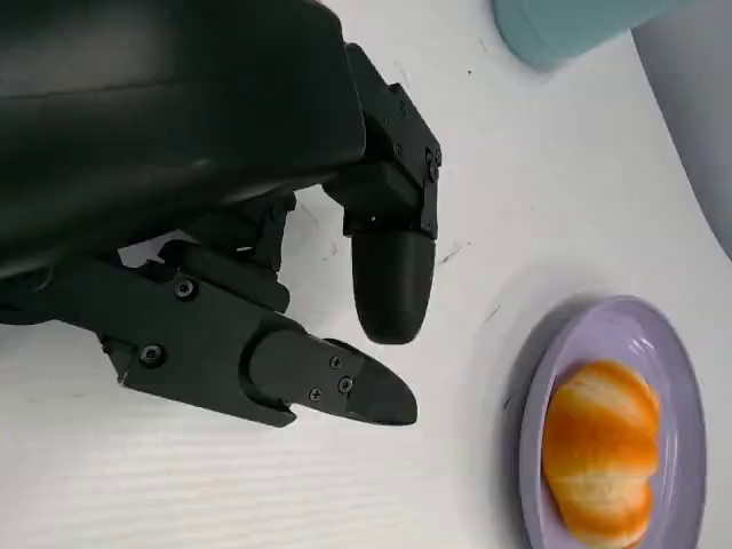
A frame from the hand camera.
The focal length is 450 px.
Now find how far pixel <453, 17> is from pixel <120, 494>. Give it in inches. 11.2in
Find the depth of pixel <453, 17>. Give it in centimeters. 26.1cm
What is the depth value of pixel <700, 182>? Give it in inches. 17.3in
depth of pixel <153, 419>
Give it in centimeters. 15.9cm
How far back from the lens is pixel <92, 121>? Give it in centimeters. 5.5cm
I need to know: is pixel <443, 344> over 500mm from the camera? no
